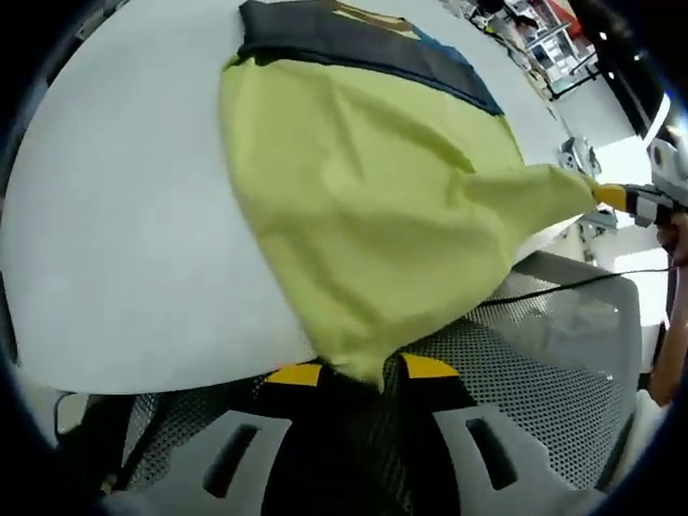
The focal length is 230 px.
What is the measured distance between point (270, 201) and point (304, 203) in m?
0.018

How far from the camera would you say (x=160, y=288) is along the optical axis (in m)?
0.080

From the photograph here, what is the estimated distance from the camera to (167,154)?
0.086m

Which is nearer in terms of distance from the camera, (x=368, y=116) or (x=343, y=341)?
(x=343, y=341)

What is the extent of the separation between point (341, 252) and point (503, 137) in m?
0.283

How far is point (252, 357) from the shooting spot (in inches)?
3.66

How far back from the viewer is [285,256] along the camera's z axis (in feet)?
0.345

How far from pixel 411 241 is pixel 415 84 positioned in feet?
0.527

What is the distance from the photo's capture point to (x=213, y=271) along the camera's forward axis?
0.301 ft

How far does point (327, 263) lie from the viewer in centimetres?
11.2

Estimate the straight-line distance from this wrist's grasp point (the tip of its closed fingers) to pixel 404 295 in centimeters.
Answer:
4.5

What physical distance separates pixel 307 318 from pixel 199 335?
5.4 cm

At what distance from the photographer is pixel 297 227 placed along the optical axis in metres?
0.109

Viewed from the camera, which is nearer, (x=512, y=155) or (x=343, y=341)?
(x=343, y=341)

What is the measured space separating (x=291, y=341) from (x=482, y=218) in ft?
0.545

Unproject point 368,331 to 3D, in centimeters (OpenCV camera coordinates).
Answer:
(1.0, 3.9, 11.6)

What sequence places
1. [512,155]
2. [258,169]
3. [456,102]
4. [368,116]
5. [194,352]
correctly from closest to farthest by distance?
[194,352]
[258,169]
[368,116]
[456,102]
[512,155]

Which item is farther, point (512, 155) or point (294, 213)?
point (512, 155)

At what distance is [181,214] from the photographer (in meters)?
0.088

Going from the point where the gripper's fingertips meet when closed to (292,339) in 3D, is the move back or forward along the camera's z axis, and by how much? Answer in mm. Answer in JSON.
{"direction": "back", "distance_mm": 23}

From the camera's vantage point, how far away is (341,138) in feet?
0.409

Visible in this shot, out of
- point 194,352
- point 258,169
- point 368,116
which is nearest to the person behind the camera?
point 194,352

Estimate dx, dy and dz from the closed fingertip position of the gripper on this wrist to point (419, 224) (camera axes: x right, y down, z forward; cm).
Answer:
(4.7, -7.2, 1.3)

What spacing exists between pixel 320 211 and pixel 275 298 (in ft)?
0.160

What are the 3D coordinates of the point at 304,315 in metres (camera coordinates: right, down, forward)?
(-0.021, 0.028, 0.105)

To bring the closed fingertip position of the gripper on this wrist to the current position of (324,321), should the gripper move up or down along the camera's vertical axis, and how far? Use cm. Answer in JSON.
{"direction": "up", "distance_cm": 1.9}

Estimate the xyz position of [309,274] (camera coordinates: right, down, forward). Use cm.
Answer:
(-1.9, 0.8, 10.8)
